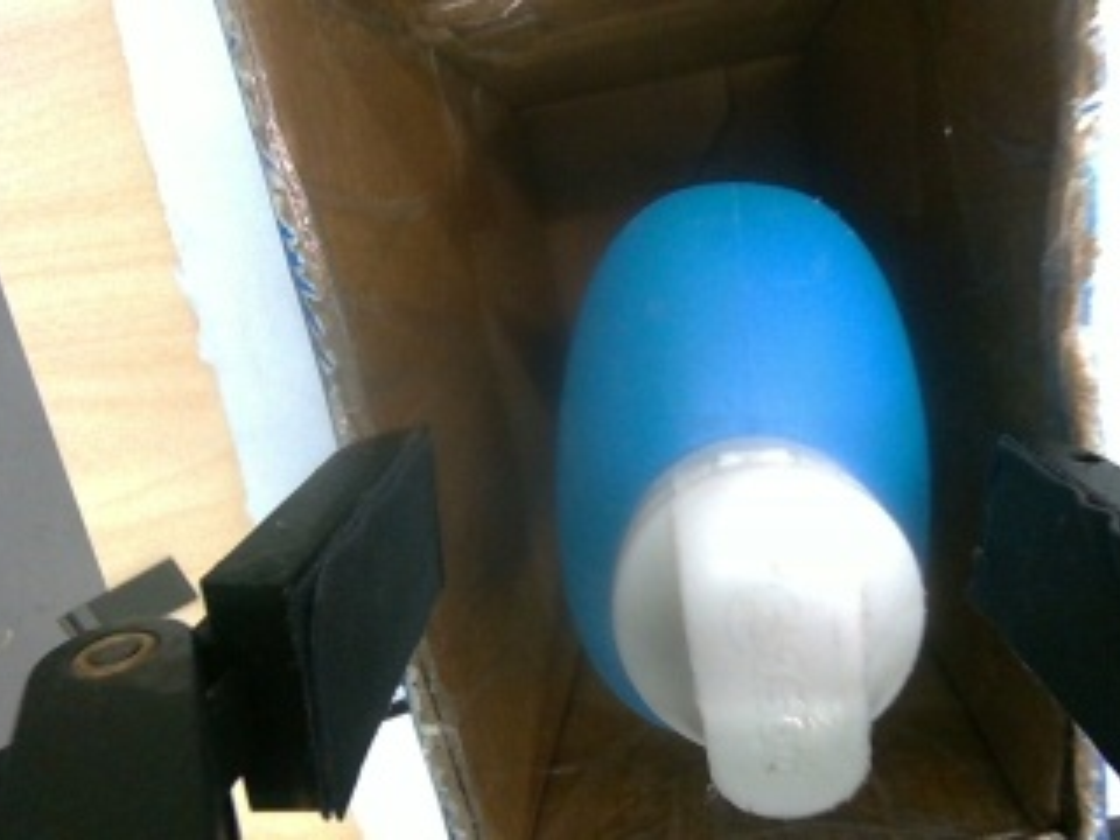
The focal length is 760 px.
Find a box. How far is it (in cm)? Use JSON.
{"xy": [477, 127], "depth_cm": 18.5}
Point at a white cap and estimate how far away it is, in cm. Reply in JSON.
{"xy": [768, 579], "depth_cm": 7.0}
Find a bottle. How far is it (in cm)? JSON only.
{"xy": [747, 446], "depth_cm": 7.6}
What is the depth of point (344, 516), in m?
0.07
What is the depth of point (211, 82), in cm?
25.9
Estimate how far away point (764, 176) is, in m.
0.25
